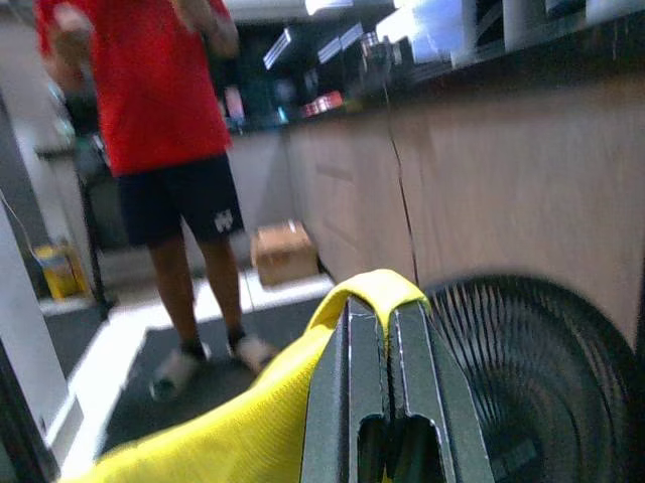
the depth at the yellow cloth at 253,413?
Approximately 10.4 cm.

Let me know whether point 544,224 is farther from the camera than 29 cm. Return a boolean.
True

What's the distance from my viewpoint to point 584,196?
I'd estimate 51.4 cm.

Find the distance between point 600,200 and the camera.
I'd estimate 49.3 cm.

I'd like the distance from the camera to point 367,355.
Close to 8.0 cm.

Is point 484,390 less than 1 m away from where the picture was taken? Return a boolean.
True

